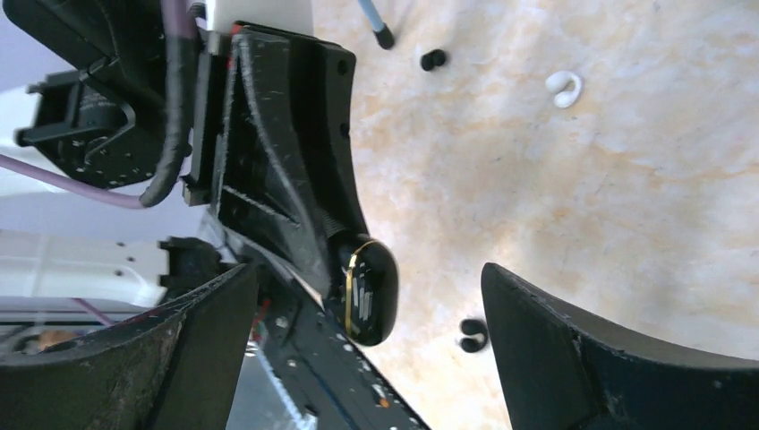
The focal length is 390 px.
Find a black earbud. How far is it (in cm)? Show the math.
Pixel: (473, 326)
Edges: (473, 319), (473, 352)
Apparent span = 352 - 319 = 33 px
Physical span ≈ 2.6 cm
Depth = focal length × physical span / apparent span = 390 × 2.6 / 33 = 30.7 cm
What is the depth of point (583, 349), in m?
0.079
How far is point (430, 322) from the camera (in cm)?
34.7
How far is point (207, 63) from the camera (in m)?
0.177
